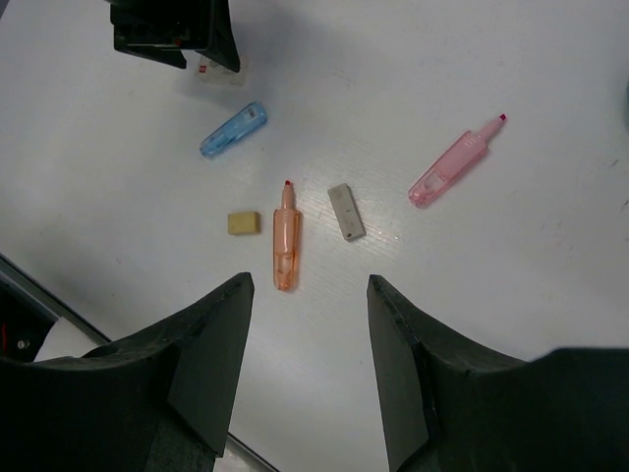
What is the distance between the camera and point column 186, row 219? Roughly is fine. 44 cm
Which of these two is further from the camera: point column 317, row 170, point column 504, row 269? point column 317, row 170
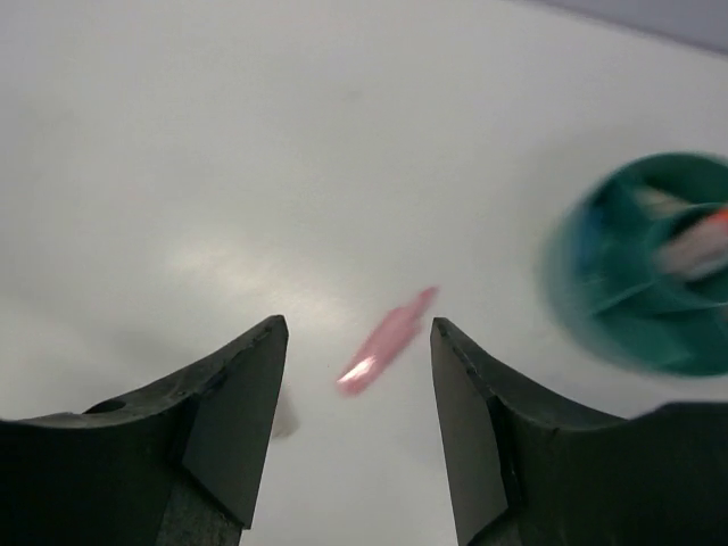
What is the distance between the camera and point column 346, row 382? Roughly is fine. 38 cm
